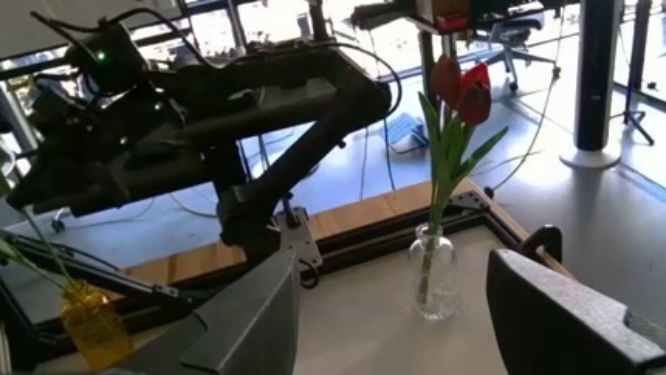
distance camera the spot at (521,211)
Answer in cm. Round it. Format: JSON
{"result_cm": 227}
Work out how far the spot at (361,20) is from the spot at (121,93). Answer in cm. Round it. Format: JSON
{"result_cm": 223}
Less than 130 centimeters from the camera: is that where the spot at (47,61) is? Format: JSON
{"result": false}
What's the camera depth reading for the spot at (510,285) in cm? Round it. Format: JSON
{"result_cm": 9}
camera to the spot at (361,20) distance pls
Answer in cm. Round it. Format: JSON
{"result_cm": 268}
Checking: how far is the spot at (521,211) from the spot at (209,141) in cm? Round it. Format: JSON
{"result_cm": 164}
Can you tell me whether the spot at (209,141) or the spot at (121,93) is closer to the camera? Format: JSON
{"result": "spot at (121,93)"}
